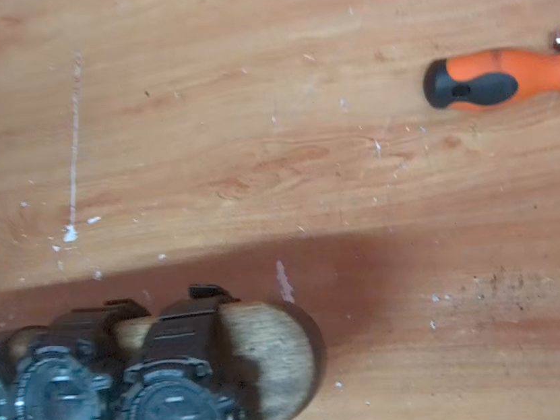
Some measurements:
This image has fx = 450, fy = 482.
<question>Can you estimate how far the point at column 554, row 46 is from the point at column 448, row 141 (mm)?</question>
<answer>Roughly 80 mm in a straight line.</answer>
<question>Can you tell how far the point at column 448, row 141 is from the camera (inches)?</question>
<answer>The depth is 10.7 in.</answer>
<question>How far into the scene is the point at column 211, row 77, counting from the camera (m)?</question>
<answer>I'd say 0.338 m.</answer>
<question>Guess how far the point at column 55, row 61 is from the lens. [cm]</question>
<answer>About 38.7 cm from the camera.</answer>
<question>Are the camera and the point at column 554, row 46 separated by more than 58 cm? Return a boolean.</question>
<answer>False</answer>
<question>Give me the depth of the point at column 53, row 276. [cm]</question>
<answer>Approximately 33.6 cm.</answer>
